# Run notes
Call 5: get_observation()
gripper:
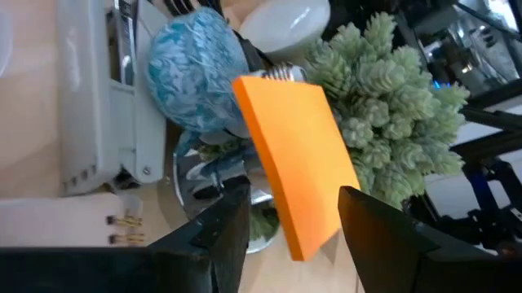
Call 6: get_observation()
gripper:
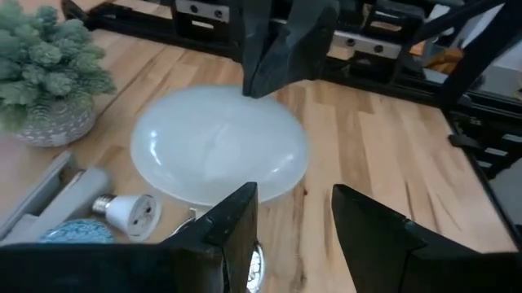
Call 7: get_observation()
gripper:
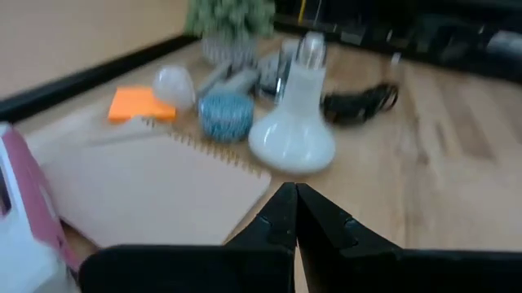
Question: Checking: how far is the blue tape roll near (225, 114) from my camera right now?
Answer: 10.9 inches or so.

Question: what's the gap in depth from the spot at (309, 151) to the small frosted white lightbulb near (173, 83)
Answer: by 2.2 inches

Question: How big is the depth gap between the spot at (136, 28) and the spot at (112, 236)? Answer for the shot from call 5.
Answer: My estimate is 1.5 inches.

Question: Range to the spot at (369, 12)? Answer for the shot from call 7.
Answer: It's about 24.4 inches away.

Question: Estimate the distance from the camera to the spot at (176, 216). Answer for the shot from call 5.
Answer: Looks like 6.0 inches.

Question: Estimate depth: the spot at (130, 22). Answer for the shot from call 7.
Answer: I'd estimate 24.9 inches.

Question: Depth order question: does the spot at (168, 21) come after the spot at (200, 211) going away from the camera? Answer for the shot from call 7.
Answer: Yep

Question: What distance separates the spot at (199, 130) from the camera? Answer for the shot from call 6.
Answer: About 6.1 inches from the camera.

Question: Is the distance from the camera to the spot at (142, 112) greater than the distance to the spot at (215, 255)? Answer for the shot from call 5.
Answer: Yep

